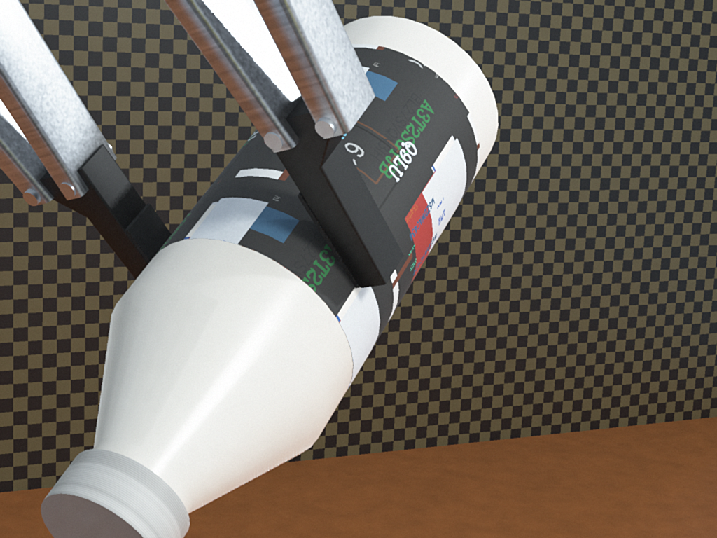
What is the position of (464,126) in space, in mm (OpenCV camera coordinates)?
(29, -39, 372)

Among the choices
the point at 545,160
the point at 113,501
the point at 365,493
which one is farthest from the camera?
the point at 545,160

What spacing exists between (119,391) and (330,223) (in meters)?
0.062

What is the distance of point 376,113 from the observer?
1.161 ft

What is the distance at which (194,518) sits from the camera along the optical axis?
9.788 feet

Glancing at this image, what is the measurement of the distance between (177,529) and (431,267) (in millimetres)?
3176

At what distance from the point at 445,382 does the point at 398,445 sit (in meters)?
0.204

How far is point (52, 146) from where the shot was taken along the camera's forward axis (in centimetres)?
33.6

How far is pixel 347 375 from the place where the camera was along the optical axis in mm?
327

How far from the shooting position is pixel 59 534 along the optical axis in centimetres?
30.0

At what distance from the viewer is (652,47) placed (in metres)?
3.628

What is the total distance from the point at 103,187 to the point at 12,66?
0.039 m

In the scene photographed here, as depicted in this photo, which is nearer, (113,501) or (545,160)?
(113,501)

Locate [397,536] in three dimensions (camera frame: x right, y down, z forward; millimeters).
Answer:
(85, 582, 2939)

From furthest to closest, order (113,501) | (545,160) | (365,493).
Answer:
(545,160) → (365,493) → (113,501)

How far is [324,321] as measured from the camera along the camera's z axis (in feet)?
1.038

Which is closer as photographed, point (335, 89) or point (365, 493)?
point (335, 89)

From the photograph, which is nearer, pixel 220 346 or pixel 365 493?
pixel 220 346

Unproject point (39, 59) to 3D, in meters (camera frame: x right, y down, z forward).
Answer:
(-0.079, -0.052, 0.334)

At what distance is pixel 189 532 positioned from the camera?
2.906 m

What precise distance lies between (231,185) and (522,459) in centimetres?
323.7

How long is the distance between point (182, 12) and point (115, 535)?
0.112 meters

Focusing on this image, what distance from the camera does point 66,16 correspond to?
2.946 m
